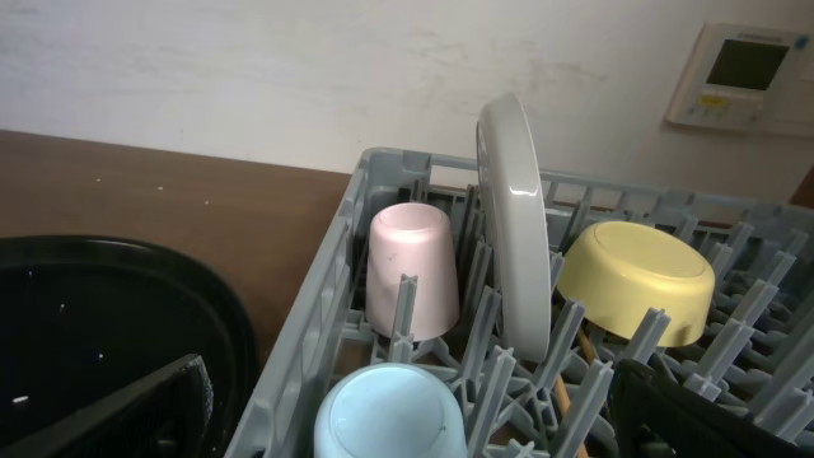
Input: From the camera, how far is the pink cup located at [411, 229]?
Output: Approximately 11.1 inches.
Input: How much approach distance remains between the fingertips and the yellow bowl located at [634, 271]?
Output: The yellow bowl located at [634, 271] is 7.1 inches ahead.
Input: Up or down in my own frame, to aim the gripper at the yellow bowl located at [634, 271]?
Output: In the gripper frame, the vertical direction toward the yellow bowl located at [634, 271] is down.
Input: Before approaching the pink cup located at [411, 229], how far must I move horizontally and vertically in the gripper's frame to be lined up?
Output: To center the pink cup located at [411, 229] on the tool axis, the gripper moves 0.2 inches right and 1.8 inches down.
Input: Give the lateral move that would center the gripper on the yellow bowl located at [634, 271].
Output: 6.4 inches right or so.
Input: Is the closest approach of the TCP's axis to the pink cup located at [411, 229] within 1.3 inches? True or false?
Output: false
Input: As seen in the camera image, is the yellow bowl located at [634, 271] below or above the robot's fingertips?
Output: In the camera image, the yellow bowl located at [634, 271] is above the robot's fingertips.
